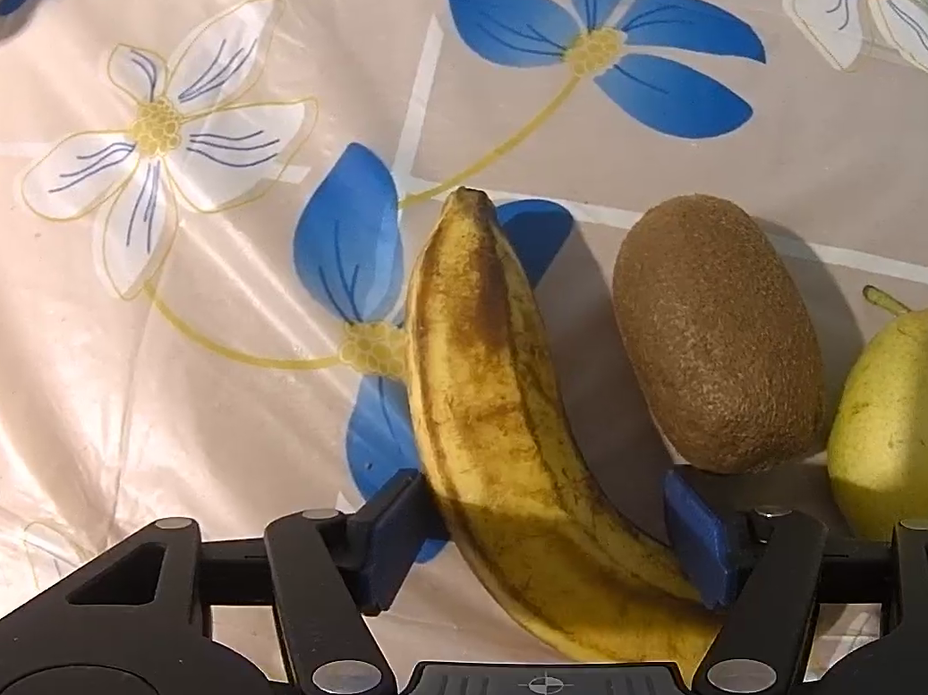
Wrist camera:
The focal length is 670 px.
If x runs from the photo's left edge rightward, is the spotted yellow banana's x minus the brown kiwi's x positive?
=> No.
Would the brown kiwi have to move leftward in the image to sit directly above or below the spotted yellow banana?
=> Yes.
